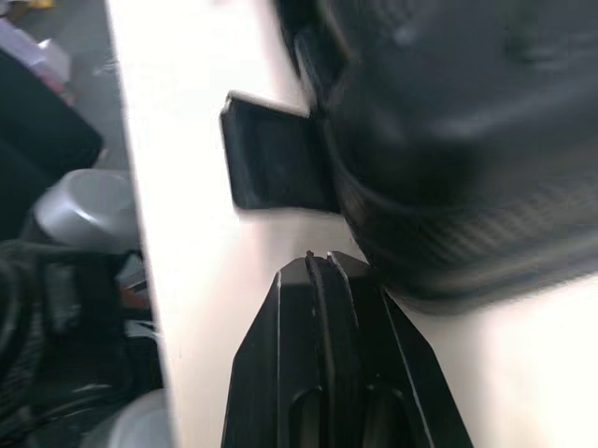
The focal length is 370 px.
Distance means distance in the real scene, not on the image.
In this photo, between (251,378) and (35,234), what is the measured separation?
0.34 metres

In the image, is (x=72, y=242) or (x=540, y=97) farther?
(x=72, y=242)

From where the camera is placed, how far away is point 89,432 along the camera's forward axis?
0.759ft

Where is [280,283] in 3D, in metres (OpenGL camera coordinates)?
(-0.004, -0.011, -0.073)

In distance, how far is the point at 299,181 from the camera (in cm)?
8.2

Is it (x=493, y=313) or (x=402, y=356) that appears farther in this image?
(x=493, y=313)

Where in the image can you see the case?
(448, 122)

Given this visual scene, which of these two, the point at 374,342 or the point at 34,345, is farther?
the point at 34,345

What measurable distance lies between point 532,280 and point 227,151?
0.228ft

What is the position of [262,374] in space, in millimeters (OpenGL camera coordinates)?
(-6, -24, -58)

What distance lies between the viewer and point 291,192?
0.265ft

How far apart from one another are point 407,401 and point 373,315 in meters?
0.02

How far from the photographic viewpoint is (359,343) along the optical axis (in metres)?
0.06

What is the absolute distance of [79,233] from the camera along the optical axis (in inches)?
12.40

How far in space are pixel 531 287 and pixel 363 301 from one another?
3.7cm

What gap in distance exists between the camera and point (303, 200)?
8.2 centimetres

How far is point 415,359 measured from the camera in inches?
2.39

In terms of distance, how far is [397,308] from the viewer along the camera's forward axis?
69 mm
